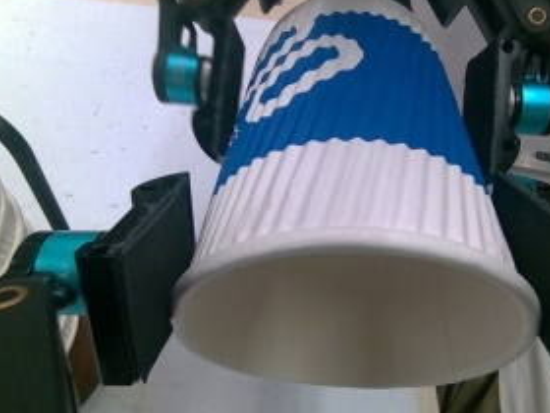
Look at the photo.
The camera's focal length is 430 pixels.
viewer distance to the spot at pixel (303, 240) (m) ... 0.064
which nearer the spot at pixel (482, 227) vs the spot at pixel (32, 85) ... spot at pixel (482, 227)
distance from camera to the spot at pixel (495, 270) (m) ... 0.066
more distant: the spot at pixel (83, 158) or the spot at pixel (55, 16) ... spot at pixel (55, 16)
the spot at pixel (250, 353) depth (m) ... 0.099
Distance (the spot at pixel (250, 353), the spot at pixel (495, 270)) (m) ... 0.057
